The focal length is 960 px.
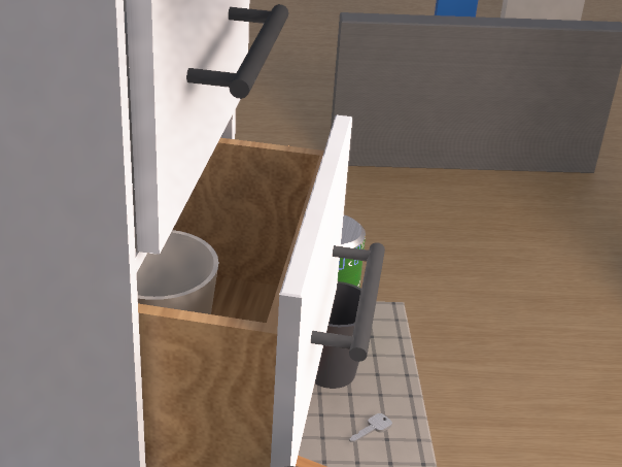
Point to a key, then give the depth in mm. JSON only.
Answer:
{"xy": [374, 425], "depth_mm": 883}

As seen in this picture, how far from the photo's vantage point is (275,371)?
1.739 feet

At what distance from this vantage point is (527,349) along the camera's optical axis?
229.9 centimetres

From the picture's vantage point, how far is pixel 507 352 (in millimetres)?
2287

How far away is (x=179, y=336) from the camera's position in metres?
0.530

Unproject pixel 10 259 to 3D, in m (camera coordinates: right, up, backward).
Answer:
(-0.158, -0.014, -0.498)

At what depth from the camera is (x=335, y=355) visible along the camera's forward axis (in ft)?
2.936

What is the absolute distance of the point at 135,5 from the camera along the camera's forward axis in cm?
42.8

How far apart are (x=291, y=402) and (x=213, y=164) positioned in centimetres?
23.2

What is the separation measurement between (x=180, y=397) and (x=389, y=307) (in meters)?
0.510

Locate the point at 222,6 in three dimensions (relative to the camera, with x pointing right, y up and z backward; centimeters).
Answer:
(-5.3, 13.5, -57.0)

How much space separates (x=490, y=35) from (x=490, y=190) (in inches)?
18.19

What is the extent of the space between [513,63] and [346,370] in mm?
2098

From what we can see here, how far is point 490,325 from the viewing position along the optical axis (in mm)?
2370

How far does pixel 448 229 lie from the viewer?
8.950 feet
